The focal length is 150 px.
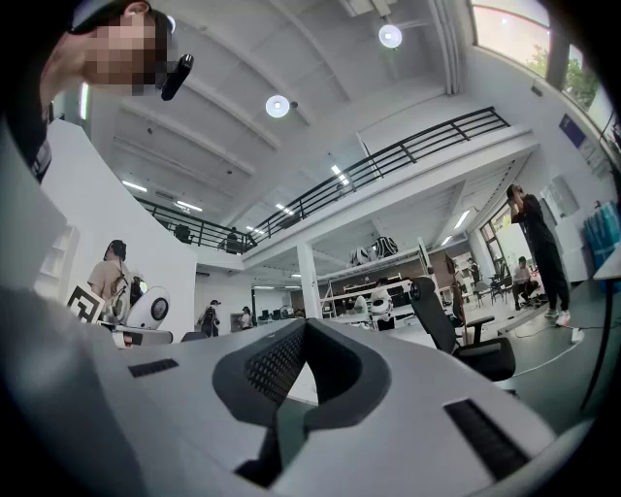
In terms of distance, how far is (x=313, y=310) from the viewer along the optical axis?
256.0cm

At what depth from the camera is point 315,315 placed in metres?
2.512

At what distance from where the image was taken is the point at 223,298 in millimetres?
4557

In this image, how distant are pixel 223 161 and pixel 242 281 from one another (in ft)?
15.621

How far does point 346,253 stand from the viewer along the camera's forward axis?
192.72 inches

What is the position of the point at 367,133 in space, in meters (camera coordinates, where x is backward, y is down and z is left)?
(-2.998, -2.864, -1.457)

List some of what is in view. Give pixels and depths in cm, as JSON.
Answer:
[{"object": "black office chair", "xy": [427, 303], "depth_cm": 87.6}]

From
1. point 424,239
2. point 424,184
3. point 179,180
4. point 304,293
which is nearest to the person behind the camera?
point 424,184

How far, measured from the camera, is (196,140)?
3540mm

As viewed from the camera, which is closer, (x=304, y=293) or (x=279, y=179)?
(x=304, y=293)

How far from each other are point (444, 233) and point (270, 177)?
638.7 centimetres

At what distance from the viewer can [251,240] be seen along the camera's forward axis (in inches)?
192.89

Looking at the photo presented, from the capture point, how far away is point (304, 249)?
299.8 cm

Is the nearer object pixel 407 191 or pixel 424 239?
pixel 407 191

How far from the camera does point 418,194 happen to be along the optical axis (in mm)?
1893

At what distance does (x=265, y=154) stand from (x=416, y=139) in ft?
16.097

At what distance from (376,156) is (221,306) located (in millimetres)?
6170

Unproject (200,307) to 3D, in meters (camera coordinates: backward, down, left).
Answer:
(-3.852, 1.929, 3.491)
